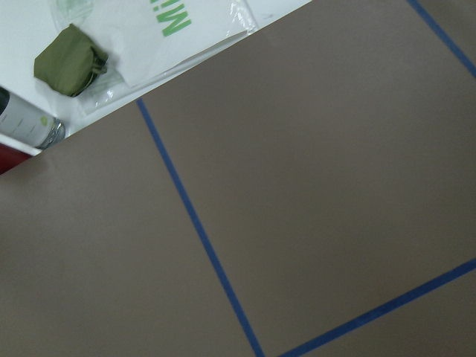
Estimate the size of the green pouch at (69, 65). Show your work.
Physical span ~ 11.0 cm
Opposite edges: (50, 86), (93, 41)
Span in the image = sqrt((93 - 50)**2 + (86 - 41)**2) = 62 px
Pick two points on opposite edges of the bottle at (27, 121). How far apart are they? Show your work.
Physical span ~ 5.9 cm
Opposite edges: (17, 139), (35, 107)
Span in the image = sqrt((35 - 17)**2 + (139 - 107)**2) = 37 px
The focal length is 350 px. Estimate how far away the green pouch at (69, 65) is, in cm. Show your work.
Distance = focal length * physical span / span in the image = 350 * 11.0 / 62 = 62.1 cm
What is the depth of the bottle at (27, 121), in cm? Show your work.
Distance = focal length * physical span / span in the image = 350 * 5.9 / 37 = 55.8 cm
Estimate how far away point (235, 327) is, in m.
0.41
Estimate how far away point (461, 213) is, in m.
0.40
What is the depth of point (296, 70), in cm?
47.1
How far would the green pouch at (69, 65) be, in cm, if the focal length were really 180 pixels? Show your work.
Distance = focal length * physical span / span in the image = 180 * 11.0 / 62 = 31.9 cm
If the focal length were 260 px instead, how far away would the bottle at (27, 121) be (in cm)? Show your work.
Distance = focal length * physical span / span in the image = 260 * 5.9 / 37 = 41.5 cm
